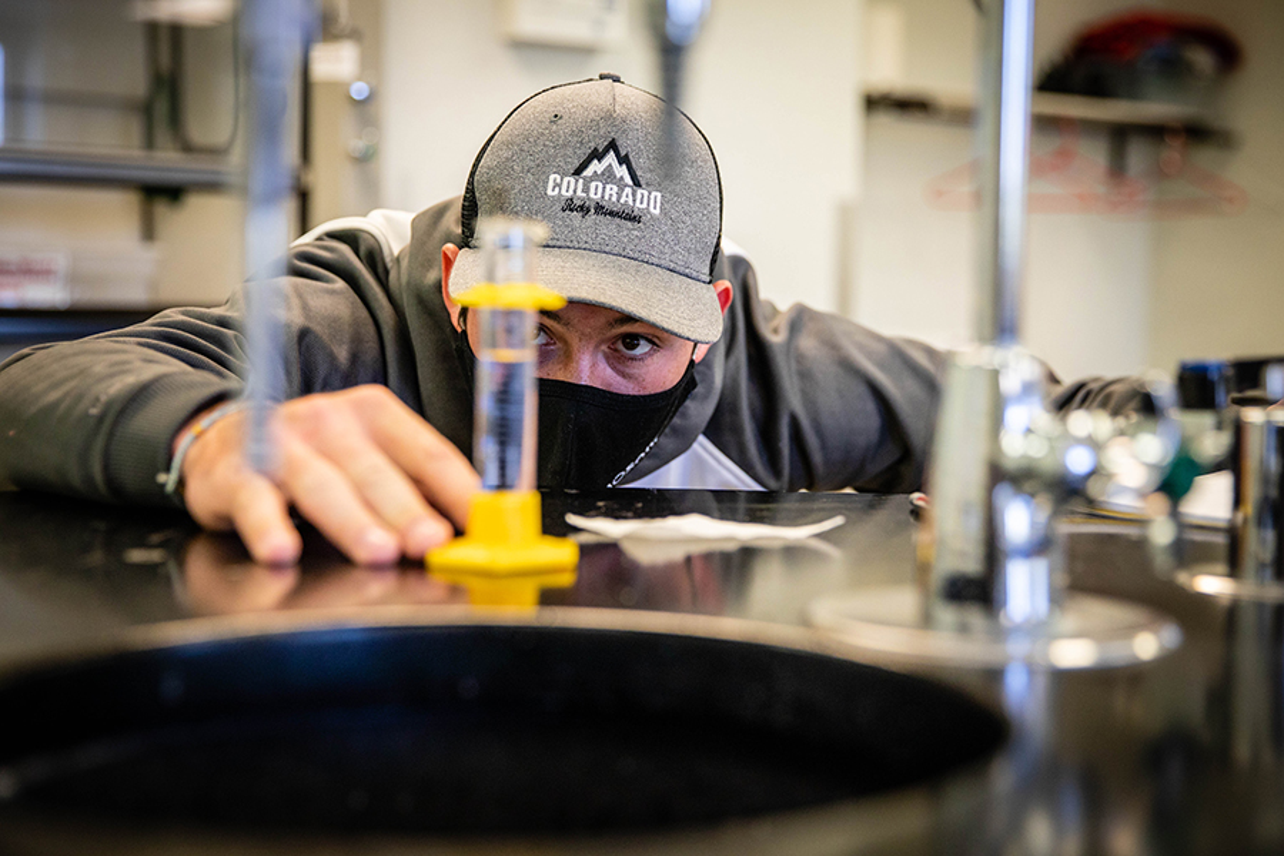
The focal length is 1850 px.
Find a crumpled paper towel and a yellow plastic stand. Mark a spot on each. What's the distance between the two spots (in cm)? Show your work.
Crumpled paper towel: pixel (695, 534), depth ≈ 93.9 cm
Yellow plastic stand: pixel (505, 541), depth ≈ 84.9 cm
Difference across the image ≈ 9.0 cm
Depth difference = 93.9 - 84.9 = 9.0 cm
Straight-line distance = √(difference across the image² + depth difference²) = √(9.0² + 9.0²) = 12.7 cm
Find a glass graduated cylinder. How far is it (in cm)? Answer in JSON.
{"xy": [505, 400], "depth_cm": 84.0}
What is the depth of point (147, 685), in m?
0.746
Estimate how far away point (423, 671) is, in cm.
77.8
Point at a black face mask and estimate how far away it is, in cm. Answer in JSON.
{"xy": [592, 428], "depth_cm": 138.4}
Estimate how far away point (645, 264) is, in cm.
132.5
